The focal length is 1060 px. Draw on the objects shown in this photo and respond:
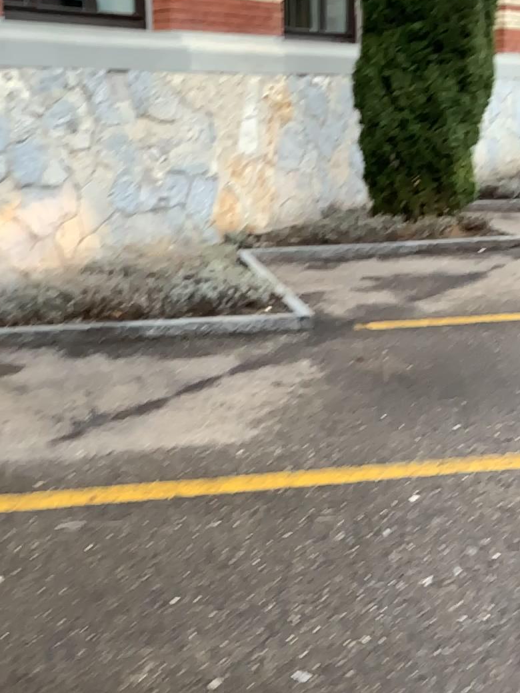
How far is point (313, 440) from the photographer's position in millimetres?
4223

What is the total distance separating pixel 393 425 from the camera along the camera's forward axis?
4369 millimetres

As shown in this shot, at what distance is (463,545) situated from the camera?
10.6 ft

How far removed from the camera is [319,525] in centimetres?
345

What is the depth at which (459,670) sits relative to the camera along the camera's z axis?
258cm

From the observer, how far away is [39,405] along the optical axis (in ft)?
15.3

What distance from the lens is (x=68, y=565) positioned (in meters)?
3.19

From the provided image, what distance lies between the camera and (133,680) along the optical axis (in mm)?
2539
